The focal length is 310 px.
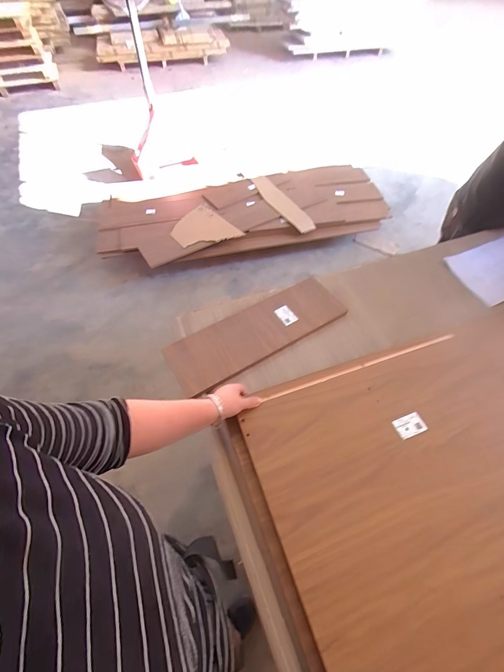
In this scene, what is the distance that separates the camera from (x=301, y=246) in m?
2.017

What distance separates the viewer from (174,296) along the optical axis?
1.883 m

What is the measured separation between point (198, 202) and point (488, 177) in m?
1.559

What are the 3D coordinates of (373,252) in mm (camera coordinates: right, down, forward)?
(813, -563, 2090)

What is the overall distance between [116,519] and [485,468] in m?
0.655

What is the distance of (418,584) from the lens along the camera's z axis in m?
0.494

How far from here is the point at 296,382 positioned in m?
0.705

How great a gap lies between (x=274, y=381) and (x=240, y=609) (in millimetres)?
853

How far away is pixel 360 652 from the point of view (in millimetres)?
448

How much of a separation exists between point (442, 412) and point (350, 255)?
1.572 metres

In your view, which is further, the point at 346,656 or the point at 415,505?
the point at 415,505

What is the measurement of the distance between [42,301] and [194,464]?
4.531 feet

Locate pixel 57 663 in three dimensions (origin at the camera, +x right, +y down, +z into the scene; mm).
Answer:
(-112, 189, 179)

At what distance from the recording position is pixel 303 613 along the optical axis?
0.496m

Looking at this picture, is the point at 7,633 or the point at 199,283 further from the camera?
the point at 199,283

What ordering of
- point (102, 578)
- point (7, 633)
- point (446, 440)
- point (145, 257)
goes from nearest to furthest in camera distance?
point (7, 633)
point (102, 578)
point (446, 440)
point (145, 257)

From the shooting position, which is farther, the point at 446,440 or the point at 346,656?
the point at 446,440

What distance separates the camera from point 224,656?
1.176 feet

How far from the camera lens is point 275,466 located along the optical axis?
1.963 ft

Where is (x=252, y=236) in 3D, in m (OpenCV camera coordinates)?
(0.005, -0.618, 1.936)

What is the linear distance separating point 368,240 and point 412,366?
1.657 meters

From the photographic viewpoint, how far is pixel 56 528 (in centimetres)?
21.8

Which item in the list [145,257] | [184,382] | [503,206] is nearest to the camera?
[184,382]
